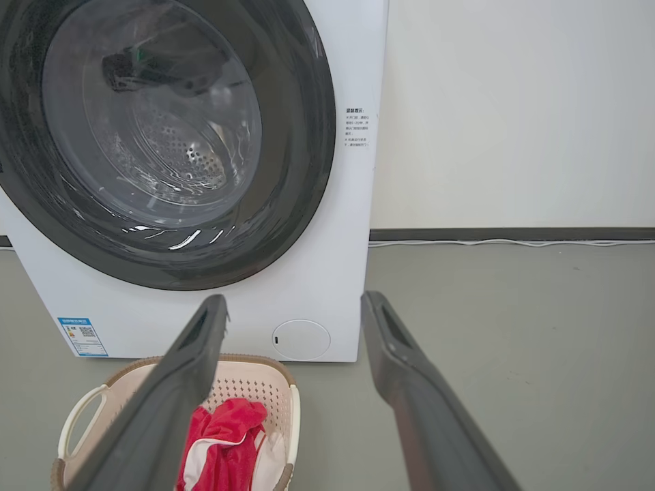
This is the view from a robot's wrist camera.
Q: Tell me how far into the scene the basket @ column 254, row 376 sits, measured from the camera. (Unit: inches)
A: Around 21.5in.
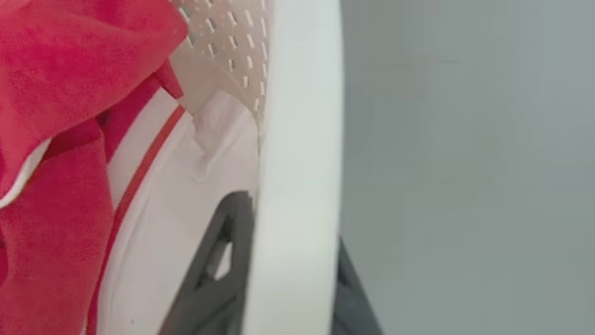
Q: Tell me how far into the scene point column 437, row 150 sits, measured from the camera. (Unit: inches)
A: Around 9.4in.
